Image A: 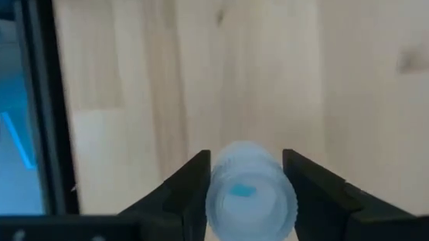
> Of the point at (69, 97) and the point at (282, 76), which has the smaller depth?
point at (282, 76)
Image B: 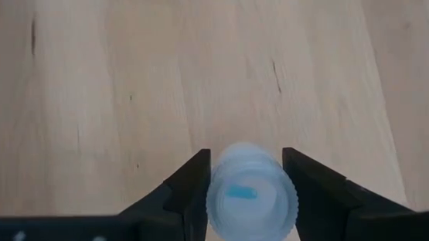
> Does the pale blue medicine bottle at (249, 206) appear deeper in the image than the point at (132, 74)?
No
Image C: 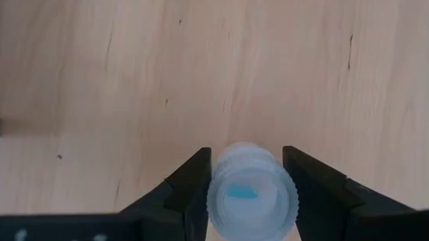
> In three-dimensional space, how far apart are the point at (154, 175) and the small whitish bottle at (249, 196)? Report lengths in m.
0.077
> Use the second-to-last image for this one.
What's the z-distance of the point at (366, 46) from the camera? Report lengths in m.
0.174
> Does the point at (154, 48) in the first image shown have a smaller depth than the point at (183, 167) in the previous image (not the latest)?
No
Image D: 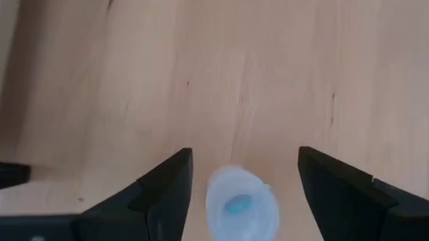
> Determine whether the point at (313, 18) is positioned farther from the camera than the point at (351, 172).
Yes
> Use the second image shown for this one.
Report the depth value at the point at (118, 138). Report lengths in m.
0.171
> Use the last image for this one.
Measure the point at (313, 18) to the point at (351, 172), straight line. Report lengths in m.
0.136
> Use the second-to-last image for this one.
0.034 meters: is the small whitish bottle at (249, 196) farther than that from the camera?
Yes
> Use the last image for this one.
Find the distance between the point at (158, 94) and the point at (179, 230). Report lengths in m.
0.105
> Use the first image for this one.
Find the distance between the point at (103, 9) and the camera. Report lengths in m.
0.179
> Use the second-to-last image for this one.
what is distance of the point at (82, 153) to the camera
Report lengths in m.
0.144
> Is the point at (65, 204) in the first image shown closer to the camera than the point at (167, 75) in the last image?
No
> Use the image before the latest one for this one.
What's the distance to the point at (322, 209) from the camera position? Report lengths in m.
0.070
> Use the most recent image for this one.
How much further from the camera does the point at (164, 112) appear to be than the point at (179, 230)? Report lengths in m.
0.084
